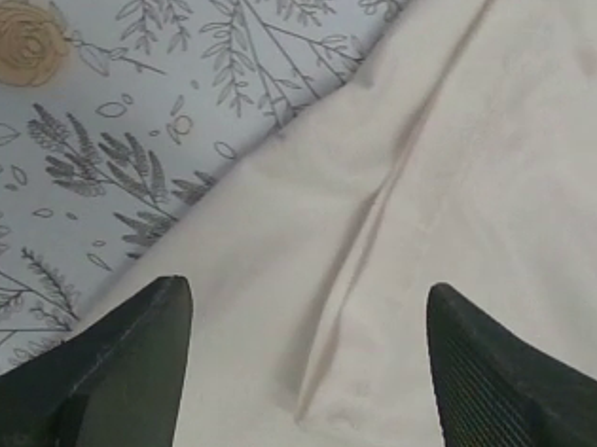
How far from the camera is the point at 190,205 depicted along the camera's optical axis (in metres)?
0.253

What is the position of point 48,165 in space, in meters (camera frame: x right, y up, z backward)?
(-0.081, 0.019, -0.241)

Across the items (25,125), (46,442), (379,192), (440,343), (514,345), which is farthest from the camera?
(379,192)

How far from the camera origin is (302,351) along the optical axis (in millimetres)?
271

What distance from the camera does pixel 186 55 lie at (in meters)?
0.245

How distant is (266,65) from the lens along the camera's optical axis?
251 mm

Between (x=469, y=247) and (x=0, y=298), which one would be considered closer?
(x=0, y=298)

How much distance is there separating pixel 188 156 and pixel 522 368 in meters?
0.172

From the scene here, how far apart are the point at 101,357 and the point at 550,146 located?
221 mm

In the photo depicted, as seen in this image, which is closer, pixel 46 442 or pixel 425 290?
pixel 46 442

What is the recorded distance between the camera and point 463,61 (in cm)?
26.6

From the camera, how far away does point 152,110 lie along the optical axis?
246 mm

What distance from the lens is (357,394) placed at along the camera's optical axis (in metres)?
0.278

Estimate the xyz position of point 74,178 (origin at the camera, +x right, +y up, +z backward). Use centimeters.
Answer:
(-7.3, 1.5, -24.4)

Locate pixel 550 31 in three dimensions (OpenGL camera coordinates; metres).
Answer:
(0.093, 0.071, -0.272)

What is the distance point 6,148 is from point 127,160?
38 mm

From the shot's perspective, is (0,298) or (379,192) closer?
(0,298)

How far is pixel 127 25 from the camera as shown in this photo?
0.239 m

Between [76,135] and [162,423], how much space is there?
0.139 metres

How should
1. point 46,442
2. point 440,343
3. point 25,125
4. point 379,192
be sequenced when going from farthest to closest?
point 379,192, point 25,125, point 440,343, point 46,442

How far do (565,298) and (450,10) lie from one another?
4.76 inches

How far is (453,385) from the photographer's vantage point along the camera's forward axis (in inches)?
4.74

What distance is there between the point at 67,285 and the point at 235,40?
3.90 inches
